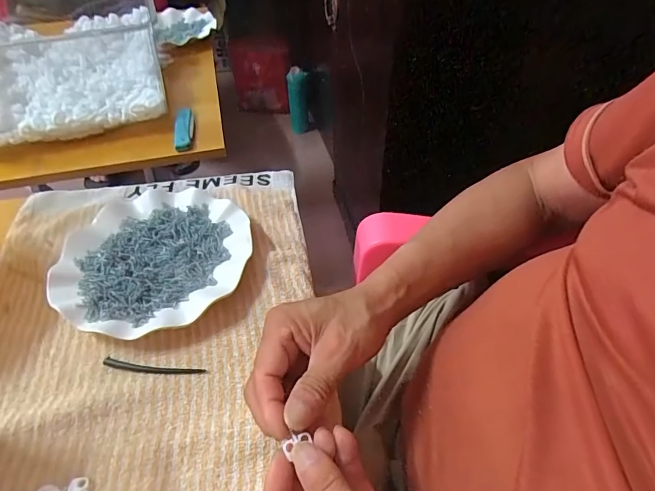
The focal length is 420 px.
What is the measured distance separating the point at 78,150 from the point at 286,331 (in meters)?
0.476

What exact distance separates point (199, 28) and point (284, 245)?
2.168 ft

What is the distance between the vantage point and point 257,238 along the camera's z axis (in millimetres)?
438

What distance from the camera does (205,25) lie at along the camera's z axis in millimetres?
858

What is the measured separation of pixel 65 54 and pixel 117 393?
1.904 ft

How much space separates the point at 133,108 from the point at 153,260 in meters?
0.282

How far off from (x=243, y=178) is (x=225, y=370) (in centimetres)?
25.9

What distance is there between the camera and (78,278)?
0.397 metres

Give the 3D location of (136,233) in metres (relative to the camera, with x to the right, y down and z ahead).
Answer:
(-0.200, -0.012, 0.435)

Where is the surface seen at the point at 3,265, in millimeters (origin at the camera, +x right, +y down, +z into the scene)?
(-332, 21, 426)

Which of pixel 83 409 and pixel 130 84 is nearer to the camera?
pixel 83 409

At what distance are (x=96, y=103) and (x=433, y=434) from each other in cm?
59.6

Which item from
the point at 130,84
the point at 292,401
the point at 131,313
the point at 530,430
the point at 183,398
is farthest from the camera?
the point at 130,84

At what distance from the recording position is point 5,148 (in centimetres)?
56.0

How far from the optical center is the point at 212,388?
1.106 ft

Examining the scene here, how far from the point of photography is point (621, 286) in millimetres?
230

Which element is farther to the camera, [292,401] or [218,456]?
[218,456]

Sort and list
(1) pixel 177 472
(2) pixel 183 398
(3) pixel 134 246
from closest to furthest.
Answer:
(1) pixel 177 472, (2) pixel 183 398, (3) pixel 134 246

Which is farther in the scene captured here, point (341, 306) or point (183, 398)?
point (183, 398)

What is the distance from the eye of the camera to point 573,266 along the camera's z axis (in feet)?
0.892

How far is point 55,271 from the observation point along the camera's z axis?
0.392 metres

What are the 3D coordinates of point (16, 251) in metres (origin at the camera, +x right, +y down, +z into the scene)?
(-0.324, 0.006, 0.433)

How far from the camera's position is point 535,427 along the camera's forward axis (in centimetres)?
22.8
